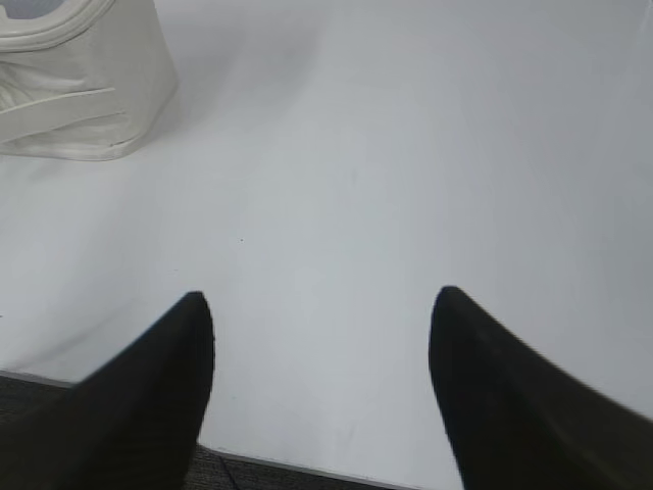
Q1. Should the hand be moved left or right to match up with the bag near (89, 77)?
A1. left

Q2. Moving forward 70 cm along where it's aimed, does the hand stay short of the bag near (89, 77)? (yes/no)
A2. no

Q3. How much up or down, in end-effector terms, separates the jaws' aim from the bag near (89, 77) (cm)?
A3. 2.1 up

